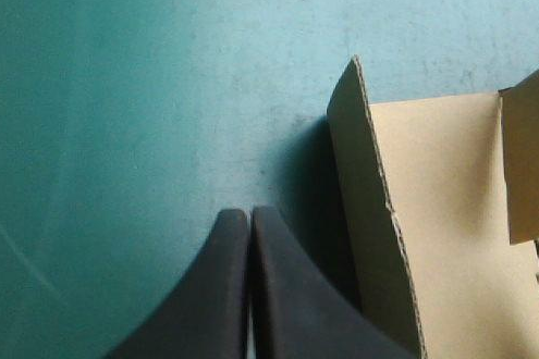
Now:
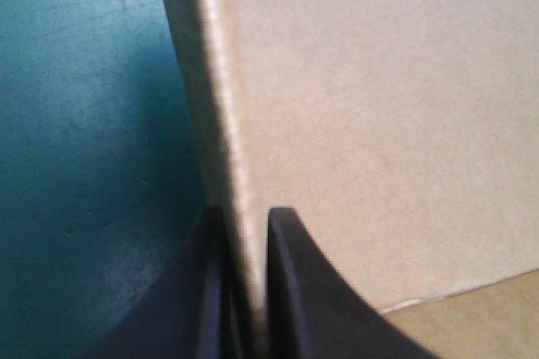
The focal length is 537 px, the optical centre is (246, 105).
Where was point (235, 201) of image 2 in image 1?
moved
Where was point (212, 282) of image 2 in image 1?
on the gripper
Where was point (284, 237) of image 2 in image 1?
on the gripper
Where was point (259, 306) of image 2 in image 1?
moved
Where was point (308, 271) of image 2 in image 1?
on the gripper
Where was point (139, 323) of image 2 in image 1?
on the gripper
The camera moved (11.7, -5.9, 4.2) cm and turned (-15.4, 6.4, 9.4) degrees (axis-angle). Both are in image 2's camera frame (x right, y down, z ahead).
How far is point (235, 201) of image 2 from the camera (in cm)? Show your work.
Same point in image 1: it moved, so can't triangulate
Depth by eye ≈ 9.8 cm
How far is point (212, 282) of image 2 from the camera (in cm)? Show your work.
Same point in image 1: it moves with the camera, so can't triangulate
Depth by eye ≈ 8.5 cm
